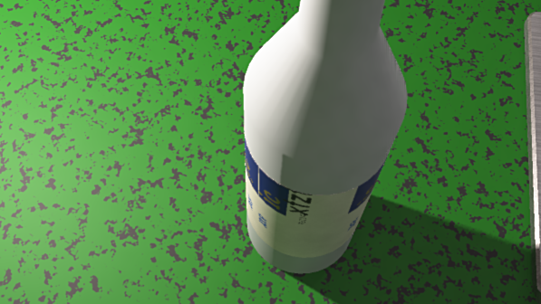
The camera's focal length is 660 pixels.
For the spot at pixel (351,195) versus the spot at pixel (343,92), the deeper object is the spot at pixel (351,195).
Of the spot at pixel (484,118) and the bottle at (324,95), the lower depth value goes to the bottle at (324,95).
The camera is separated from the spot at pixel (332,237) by 0.393m.
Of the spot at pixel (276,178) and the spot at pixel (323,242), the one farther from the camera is the spot at pixel (323,242).
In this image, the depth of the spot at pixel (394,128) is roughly 0.296m.
